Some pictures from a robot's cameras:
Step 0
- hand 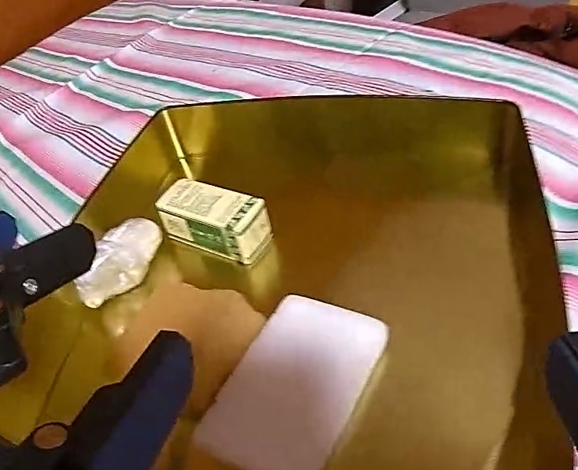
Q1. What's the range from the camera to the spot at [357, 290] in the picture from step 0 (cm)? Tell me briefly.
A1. Close to 27.9 cm.

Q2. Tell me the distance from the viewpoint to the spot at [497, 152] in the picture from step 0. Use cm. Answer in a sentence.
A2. The spot at [497, 152] in the picture from step 0 sits about 32.0 cm away.

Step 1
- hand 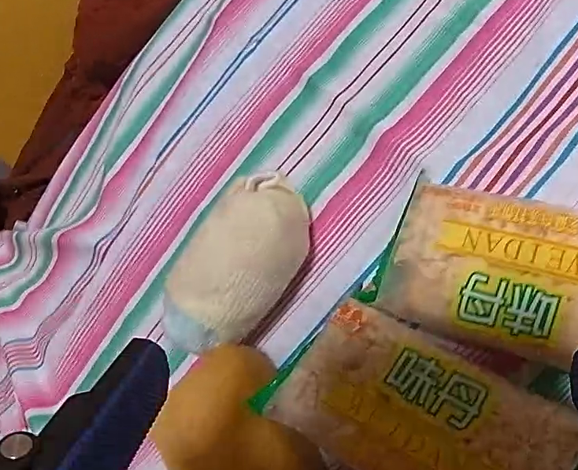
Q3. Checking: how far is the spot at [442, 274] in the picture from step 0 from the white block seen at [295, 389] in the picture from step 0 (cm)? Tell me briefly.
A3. Close to 11.6 cm.

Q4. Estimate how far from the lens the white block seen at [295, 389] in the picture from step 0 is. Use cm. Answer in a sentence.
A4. Its depth is about 21.4 cm.

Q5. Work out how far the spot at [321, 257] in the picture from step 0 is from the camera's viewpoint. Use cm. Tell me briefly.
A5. Estimated at 30.2 cm.

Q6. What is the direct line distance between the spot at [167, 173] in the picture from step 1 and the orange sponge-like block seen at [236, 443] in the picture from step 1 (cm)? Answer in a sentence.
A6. The distance is about 17.9 cm.

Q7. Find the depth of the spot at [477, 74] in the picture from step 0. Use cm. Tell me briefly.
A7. Estimated at 41.4 cm.

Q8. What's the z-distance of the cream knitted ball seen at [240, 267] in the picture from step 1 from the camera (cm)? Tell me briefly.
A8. Roughly 18.9 cm.

